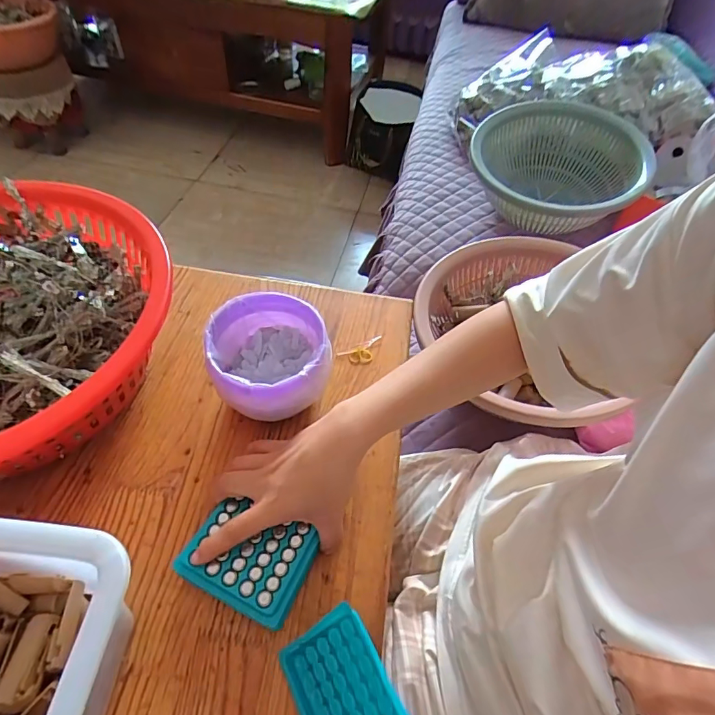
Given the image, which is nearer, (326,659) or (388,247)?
(326,659)

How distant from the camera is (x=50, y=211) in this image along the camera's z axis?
47.6 cm

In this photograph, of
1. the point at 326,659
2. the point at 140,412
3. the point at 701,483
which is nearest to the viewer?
the point at 701,483

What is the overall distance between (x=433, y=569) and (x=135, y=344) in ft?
1.102

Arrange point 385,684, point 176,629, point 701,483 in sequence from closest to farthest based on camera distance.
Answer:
1. point 701,483
2. point 385,684
3. point 176,629

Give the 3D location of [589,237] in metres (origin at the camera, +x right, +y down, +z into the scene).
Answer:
(0.404, -0.209, 0.781)

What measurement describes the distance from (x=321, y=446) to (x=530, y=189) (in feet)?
2.330

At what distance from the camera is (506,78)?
863mm

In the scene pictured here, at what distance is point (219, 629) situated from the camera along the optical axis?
13.62 inches

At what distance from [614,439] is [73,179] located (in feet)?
6.354

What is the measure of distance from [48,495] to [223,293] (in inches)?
11.06

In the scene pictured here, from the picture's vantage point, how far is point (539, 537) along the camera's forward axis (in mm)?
356

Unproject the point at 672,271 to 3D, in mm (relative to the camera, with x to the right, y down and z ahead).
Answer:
(188, -51, 268)

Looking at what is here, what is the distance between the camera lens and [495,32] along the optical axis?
126.7 cm

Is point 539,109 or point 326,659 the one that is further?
point 539,109

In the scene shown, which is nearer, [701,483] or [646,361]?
[701,483]

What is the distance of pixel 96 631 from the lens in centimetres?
25.1

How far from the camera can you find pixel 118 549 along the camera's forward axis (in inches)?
10.61

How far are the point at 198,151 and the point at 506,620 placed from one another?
1775mm

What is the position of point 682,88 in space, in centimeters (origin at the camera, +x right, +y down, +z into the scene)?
(56.2, -46.5, 77.4)

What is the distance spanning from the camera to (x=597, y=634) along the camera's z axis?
0.271m

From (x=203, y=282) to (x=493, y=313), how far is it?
354mm

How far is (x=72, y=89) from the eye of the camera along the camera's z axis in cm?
158.4
